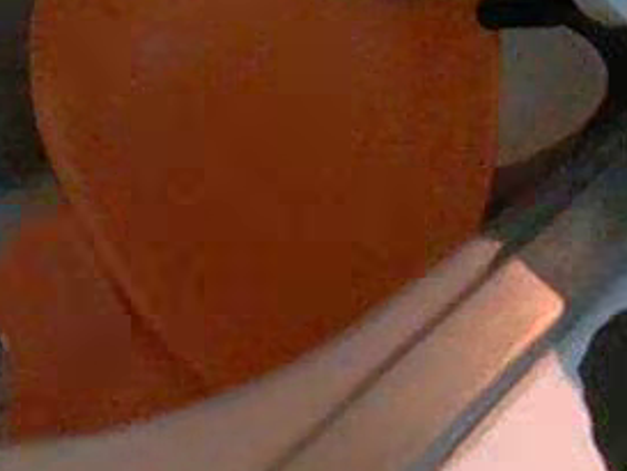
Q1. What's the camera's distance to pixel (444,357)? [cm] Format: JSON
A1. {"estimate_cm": 19.4}

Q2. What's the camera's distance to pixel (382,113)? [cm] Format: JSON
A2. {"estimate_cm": 31.8}

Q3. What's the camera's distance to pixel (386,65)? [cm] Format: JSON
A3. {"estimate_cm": 31.5}

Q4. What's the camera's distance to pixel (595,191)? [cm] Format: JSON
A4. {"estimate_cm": 23.1}

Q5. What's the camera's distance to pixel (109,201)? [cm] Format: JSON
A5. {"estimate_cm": 38.1}

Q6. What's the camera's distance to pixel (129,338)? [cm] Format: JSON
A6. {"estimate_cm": 40.1}

